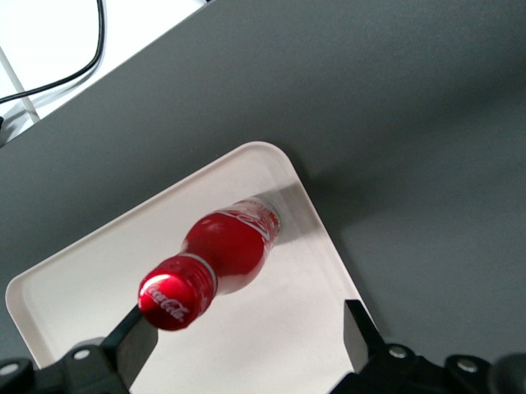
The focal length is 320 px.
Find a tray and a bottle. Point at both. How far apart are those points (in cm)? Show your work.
Tray: at (83, 287), depth ≈ 34.5 cm
Bottle: at (226, 250), depth ≈ 15.6 cm
Difference in the image plane ≈ 19.6 cm
Depth difference = 34.5 - 15.6 = 18.9 cm
Straight-line distance = √(difference in the image plane² + depth difference²) = √(19.6² + 18.9²) = 27.2 cm
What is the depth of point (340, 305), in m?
0.295
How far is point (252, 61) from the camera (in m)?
0.283
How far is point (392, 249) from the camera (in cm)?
28.2
